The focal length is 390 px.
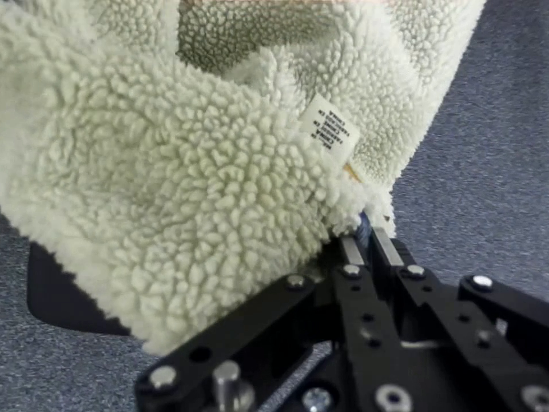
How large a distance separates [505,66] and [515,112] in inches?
7.51

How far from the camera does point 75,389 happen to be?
119.6 centimetres

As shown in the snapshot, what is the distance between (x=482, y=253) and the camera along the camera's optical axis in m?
1.579

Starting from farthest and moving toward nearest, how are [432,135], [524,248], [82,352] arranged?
[524,248] → [432,135] → [82,352]

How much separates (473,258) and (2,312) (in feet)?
5.385

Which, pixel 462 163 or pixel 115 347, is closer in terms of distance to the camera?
pixel 115 347

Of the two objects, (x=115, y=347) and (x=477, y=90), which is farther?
(x=477, y=90)

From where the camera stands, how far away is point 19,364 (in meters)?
1.155

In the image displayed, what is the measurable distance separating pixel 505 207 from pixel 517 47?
66.0cm

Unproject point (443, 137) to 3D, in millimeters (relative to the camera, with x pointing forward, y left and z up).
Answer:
(1501, -655, 267)

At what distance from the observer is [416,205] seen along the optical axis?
148.4cm

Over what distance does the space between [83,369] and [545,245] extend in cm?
183.9

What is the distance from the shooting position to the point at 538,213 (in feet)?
5.416

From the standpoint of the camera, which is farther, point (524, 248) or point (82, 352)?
point (524, 248)

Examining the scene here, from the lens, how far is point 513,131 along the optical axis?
5.235 ft

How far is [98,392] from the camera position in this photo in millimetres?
1213

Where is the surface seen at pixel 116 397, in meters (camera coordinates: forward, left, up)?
(1.228, 0.490, -0.594)

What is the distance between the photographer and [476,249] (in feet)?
5.149

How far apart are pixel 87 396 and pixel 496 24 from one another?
78.41 inches

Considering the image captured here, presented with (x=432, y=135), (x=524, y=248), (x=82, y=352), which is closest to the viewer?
(x=82, y=352)

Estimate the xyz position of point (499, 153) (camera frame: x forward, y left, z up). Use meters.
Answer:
(1.581, -0.921, 0.217)

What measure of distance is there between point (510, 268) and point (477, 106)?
68.6cm

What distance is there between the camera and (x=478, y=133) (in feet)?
5.078
